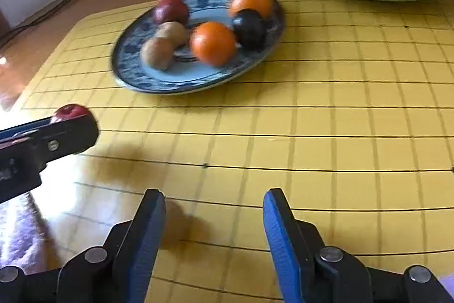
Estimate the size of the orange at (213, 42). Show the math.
Actual size: about 2.9 cm
Endpoints: (201, 61), (225, 25)
Size in the image = sqrt((225 - 201)^2 + (61 - 25)^2) = 43 px
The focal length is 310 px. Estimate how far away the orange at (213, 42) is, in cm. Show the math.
Distance from the camera = focal length * actual size / size in the image = 310 * 2.9 / 43 = 20.9 cm
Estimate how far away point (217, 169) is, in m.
0.167
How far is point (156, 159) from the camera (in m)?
0.181
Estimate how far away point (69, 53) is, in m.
0.310
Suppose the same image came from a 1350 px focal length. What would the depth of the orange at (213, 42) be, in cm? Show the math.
Distance from the camera = focal length * actual size / size in the image = 1350 * 2.9 / 43 = 91.0 cm
